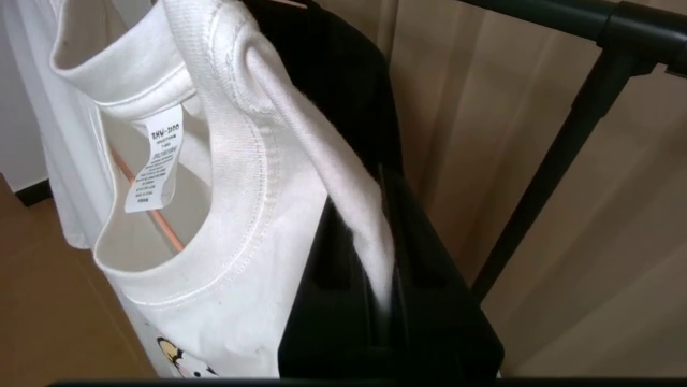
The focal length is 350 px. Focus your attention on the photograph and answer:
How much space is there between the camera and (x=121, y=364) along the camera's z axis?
108.5 centimetres

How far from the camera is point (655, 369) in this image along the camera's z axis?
76.8 centimetres

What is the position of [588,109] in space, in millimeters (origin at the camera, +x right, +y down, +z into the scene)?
(173, -58, 241)

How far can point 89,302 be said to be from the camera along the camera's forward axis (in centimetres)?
121.8

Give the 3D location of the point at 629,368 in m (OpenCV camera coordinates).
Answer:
(0.694, 0.426, 0.829)

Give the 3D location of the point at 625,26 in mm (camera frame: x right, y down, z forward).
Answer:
(169, -98, 205)

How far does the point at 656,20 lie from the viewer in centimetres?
19.6

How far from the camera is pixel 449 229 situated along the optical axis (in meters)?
0.990

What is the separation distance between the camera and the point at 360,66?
1.812ft

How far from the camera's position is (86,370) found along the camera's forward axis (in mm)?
1054

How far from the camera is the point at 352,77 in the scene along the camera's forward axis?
56.1 centimetres

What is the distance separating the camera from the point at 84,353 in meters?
1.096
